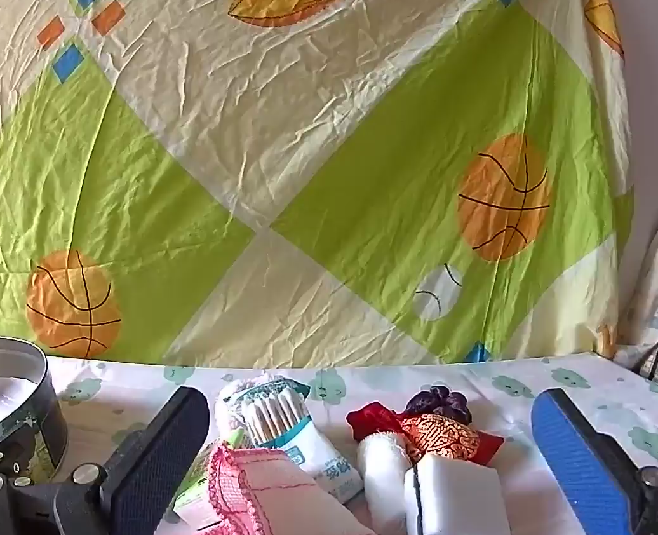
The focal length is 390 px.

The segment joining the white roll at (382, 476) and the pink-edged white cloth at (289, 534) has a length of 97 millimeters.
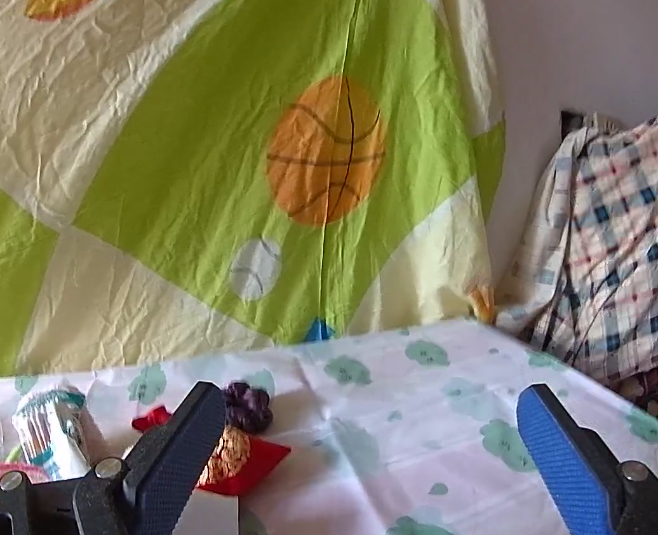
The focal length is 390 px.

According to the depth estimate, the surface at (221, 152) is 394 millimeters from the camera.
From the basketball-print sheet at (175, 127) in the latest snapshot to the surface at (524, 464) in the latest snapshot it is 435 millimeters.
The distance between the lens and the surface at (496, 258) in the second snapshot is 522 millimeters.
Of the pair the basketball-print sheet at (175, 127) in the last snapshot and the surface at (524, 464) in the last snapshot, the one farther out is the basketball-print sheet at (175, 127) in the last snapshot.
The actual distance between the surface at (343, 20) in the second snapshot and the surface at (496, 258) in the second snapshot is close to 380 millimeters.
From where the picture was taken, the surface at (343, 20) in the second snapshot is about 381 millimeters away.
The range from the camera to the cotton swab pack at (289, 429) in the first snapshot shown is 253 millimeters.
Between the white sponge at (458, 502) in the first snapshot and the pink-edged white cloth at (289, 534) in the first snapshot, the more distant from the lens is the white sponge.
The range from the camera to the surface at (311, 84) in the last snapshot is 393 millimeters.
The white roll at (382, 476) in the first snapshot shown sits 226 millimeters from the camera.
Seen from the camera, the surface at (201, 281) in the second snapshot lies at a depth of 420 millimeters.
